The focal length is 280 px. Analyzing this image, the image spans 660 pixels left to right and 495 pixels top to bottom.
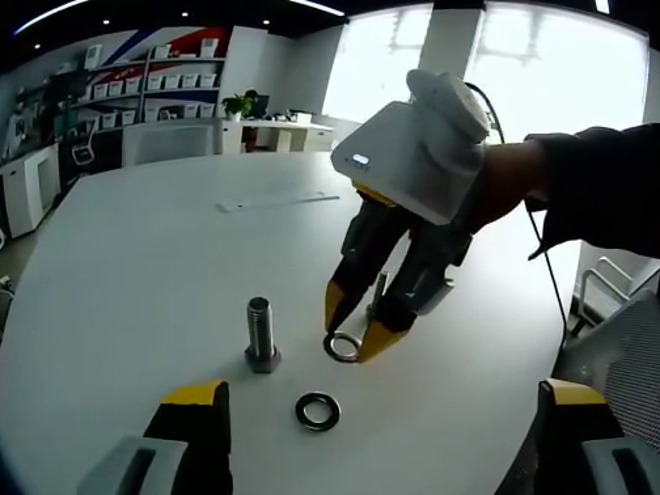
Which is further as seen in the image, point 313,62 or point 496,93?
point 313,62

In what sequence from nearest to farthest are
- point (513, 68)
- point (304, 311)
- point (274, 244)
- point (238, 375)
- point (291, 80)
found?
1. point (238, 375)
2. point (304, 311)
3. point (274, 244)
4. point (513, 68)
5. point (291, 80)

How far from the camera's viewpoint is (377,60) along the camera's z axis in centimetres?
333.0

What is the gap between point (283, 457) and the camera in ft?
0.509

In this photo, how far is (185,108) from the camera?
3.818 m

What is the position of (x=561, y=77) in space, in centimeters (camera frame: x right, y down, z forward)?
(214.6, -177.5, 161.8)

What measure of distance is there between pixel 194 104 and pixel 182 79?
566mm

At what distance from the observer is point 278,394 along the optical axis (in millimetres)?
206

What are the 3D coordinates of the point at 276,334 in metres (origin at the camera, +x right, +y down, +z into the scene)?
(-0.055, 0.086, 0.267)

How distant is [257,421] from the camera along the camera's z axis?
18.0 cm

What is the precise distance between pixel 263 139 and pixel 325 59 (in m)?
1.922

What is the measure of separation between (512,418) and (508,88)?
3.120 m

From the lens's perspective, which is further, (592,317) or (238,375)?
(592,317)

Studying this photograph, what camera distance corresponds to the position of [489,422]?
0.610 feet

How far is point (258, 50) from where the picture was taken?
4255mm

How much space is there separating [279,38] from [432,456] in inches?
243.84

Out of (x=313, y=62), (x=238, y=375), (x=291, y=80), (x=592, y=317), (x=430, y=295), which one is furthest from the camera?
(x=291, y=80)

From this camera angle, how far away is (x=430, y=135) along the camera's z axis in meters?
0.109

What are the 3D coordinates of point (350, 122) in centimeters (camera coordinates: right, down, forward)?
(24.8, -187.8, 386.1)

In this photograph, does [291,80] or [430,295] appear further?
[291,80]

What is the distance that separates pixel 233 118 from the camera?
9.702 feet

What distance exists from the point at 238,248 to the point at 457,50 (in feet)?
10.938

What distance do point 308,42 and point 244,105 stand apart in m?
2.623
